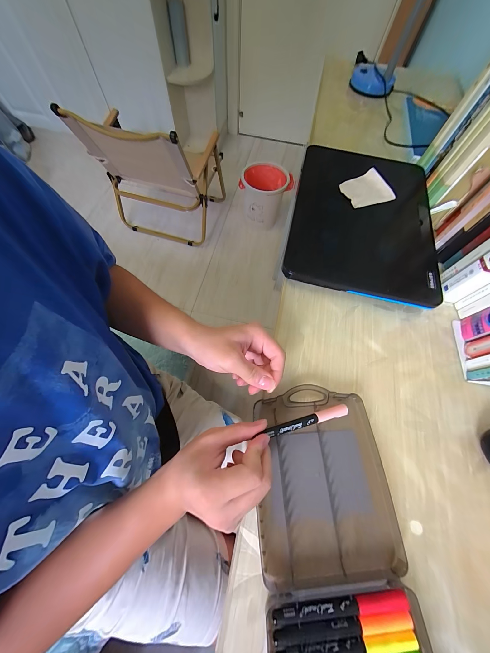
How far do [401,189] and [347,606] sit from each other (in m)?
0.647

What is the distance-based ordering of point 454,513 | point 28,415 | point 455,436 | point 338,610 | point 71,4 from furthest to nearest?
point 71,4 → point 455,436 → point 454,513 → point 338,610 → point 28,415

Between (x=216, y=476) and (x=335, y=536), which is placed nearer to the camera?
(x=216, y=476)

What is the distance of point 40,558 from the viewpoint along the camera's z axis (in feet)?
0.655

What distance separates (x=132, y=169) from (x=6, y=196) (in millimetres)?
1101

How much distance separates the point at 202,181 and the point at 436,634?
1.335m

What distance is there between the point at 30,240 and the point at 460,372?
0.545m

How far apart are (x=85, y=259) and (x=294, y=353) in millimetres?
283

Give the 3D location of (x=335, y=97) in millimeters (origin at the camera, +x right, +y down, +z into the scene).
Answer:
(251, -633, 626)

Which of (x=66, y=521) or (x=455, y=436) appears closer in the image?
(x=66, y=521)

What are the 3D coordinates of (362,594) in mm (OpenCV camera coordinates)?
(116, 264, 223)

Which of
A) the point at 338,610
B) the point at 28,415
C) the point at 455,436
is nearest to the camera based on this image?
the point at 28,415

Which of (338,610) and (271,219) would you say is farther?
(271,219)

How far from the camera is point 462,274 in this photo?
1.141ft

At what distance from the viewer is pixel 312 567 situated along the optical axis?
239 millimetres

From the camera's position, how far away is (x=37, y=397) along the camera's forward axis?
18.3 centimetres

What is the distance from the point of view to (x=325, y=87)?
63.6 cm

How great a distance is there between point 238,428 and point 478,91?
65.2 cm

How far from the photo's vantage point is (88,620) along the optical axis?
0.294 m

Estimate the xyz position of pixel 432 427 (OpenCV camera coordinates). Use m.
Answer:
(0.250, 0.135, 0.302)

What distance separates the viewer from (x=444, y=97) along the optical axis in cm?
80.9

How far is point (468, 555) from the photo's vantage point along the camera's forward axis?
0.823ft

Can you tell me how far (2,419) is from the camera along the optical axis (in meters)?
0.166
